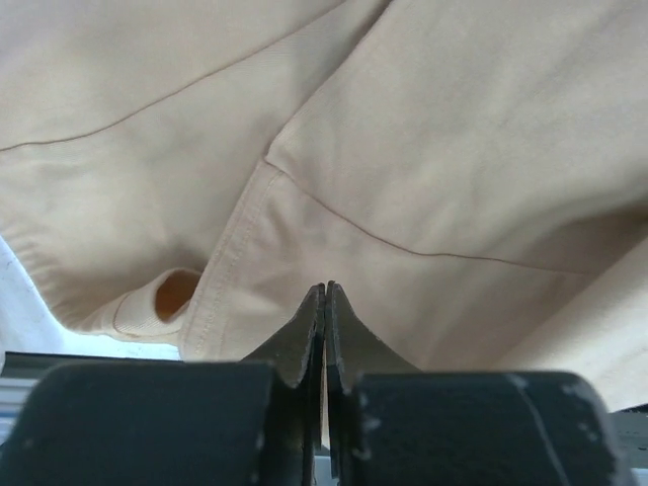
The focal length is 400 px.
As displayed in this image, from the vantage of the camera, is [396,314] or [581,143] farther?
[396,314]

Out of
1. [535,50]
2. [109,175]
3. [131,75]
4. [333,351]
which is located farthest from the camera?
[109,175]

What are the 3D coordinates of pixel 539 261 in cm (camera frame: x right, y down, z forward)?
(8.6, 0.7, 16.2)

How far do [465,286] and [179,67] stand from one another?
141 millimetres

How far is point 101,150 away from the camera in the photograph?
6.36 inches

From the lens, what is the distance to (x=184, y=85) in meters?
0.14

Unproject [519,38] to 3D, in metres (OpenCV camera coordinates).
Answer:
(0.058, -0.063, 0.120)

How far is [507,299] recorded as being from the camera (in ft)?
0.56

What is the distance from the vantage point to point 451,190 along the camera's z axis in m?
0.15

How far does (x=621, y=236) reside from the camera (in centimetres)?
15.1

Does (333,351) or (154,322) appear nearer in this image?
(333,351)

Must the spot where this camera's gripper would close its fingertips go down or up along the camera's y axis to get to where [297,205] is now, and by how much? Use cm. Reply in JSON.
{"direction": "up", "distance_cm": 3.4}

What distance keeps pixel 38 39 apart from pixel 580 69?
178mm

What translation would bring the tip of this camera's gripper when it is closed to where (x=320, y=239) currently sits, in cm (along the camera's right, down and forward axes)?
(-0.2, -2.1, 1.5)

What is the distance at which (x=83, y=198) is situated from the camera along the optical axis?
7.04 inches

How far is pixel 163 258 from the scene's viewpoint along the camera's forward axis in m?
0.20

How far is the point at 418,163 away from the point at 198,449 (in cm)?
13.0

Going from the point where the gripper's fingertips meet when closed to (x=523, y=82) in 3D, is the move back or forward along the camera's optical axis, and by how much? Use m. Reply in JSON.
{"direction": "back", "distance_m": 0.024}

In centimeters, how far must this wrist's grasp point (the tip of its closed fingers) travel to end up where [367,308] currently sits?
3.4

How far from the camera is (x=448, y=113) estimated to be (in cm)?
13.5

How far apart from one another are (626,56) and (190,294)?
0.19 metres

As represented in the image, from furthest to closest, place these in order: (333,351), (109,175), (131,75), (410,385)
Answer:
(109,175) → (131,75) → (333,351) → (410,385)

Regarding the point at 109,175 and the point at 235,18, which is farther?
the point at 109,175

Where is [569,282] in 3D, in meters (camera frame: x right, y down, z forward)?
(0.099, 0.016, 0.162)

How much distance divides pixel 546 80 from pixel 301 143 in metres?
0.08

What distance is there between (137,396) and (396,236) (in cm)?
13.5

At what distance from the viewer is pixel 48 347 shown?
0.874 feet
